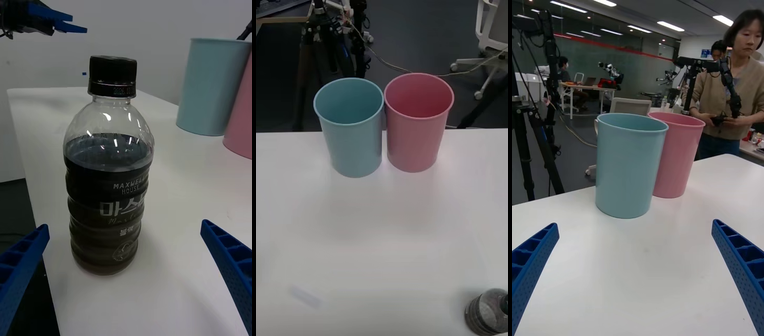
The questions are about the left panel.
Is the black cap at <112, 69> more than 10 mm wide, edge to edge? Answer yes or no.
yes

How far from the camera would you say the black cap at <112, 69> is? Report lengths in mm.
About 116 mm.

